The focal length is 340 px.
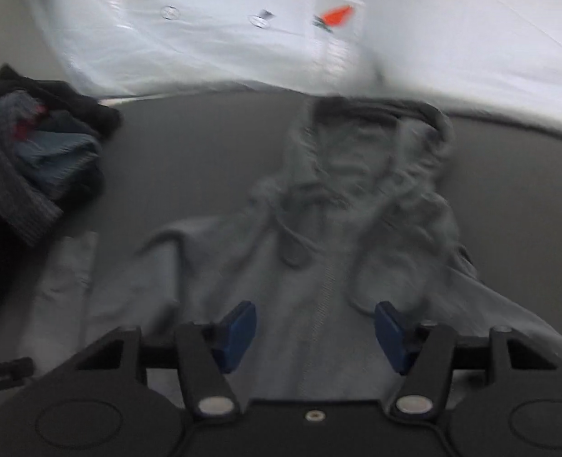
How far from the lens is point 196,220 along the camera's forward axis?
420 millimetres

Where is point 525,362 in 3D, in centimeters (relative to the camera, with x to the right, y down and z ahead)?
(6.3, 3.6, 6.6)

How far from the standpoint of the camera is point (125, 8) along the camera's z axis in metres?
0.58

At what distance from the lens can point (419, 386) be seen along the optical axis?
0.06m

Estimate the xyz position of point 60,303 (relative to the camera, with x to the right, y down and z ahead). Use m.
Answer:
(-0.287, 0.096, 0.363)

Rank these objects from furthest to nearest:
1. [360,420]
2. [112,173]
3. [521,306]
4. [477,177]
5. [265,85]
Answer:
[265,85]
[112,173]
[477,177]
[521,306]
[360,420]

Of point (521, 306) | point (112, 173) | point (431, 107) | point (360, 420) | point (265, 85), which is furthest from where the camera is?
point (265, 85)

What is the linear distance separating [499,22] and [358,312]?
0.44 meters

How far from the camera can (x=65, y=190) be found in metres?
0.44

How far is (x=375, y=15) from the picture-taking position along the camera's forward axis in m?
0.42

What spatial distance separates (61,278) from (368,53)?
0.58 metres

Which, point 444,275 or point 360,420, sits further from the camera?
point 444,275

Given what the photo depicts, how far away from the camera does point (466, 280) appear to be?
0.29 m

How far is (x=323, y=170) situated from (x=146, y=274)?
0.26 metres

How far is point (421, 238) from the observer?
32.9 centimetres

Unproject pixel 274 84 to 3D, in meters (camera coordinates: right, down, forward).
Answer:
(-0.018, -0.279, 0.621)

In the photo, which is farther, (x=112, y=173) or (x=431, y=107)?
(x=112, y=173)

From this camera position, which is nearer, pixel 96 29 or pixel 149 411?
pixel 149 411

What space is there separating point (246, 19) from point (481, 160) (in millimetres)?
462

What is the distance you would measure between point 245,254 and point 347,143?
23.3 centimetres

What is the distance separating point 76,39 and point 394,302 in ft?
3.13

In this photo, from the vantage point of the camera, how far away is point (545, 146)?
1.352 ft

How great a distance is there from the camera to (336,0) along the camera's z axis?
1.405 feet
